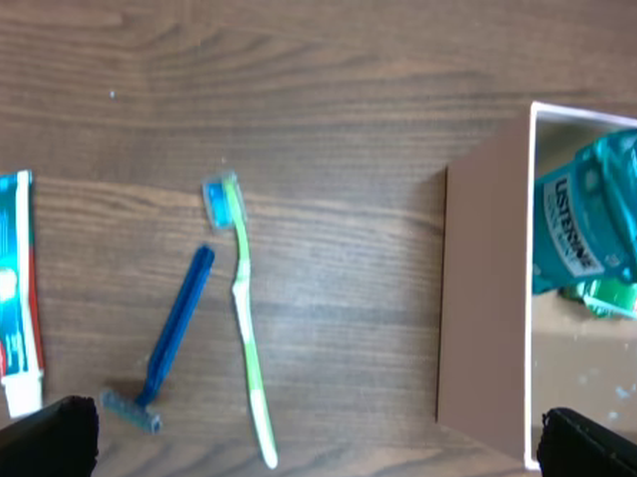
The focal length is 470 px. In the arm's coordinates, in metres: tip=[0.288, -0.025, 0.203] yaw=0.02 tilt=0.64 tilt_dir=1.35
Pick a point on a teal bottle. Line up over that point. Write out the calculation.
Teal bottle: at (627, 202)
Spot straight below the gripper: (256, 364)
Offset right in the image ≈ 0.153 m
Offset up in the image ≈ 0.076 m
Image right, in the arm's axes = (cos(yaw), sin(yaw)) = (cos(0.02), sin(0.02)) = (1.000, 0.020)
Image up, in the arm's axes = (-sin(yaw), cos(yaw)) = (-0.020, 1.000)
Move = offset right × image right + offset up × image up = 0.153 × (1.000, 0.020) + 0.076 × (-0.020, 1.000) = (0.151, 0.079) m
Goal = tip + move = (0.288, -0.025) + (0.151, 0.079) = (0.439, 0.054) m
Distance to move = √(0.151² + 0.079²) = 0.170 m
Lined up before the move (within 0.02 m)? 0.170 ≥ 0.02, so no
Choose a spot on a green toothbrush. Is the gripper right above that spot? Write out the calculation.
Green toothbrush: at (221, 191)
Spot straight below the gripper: (256, 364)
Offset right in the image ≈ -0.027 m
Offset up in the image ≈ 0.112 m
Image right, in the arm's axes = (cos(yaw), sin(yaw)) = (cos(0.02), sin(0.02)) = (1.000, 0.020)
Image up, in the arm's axes = (-sin(yaw), cos(yaw)) = (-0.020, 1.000)
Move = offset right × image right + offset up × image up = -0.027 × (1.000, 0.020) + 0.112 × (-0.020, 1.000) = (-0.029, 0.111) m
Goal = tip + move = (0.288, -0.025) + (-0.029, 0.111) = (0.259, 0.086) m
Distance to move = √((-0.029)² + 0.111²) = 0.115 m
Lined up (within 0.02 m)? 0.115 ≥ 0.02, so no
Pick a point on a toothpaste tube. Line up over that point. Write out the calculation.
Toothpaste tube: at (5, 192)
Spot straight below the gripper: (256, 364)
Offset right in the image ≈ -0.156 m
Offset up in the image ≈ 0.102 m
Image right, in the arm's axes = (cos(yaw), sin(yaw)) = (cos(0.02), sin(0.02)) = (1.000, 0.020)
Image up, in the arm's axes = (-sin(yaw), cos(yaw)) = (-0.020, 1.000)
Move = offset right × image right + offset up × image up = -0.156 × (1.000, 0.020) + 0.102 × (-0.020, 1.000) = (-0.158, 0.099) m
Goal = tip + move = (0.288, -0.025) + (-0.158, 0.099) = (0.130, 0.074) m
Distance to move = √((-0.158)² + 0.099²) = 0.186 m
Lined up before the move (within 0.02 m)? 0.186 ≥ 0.02, so no
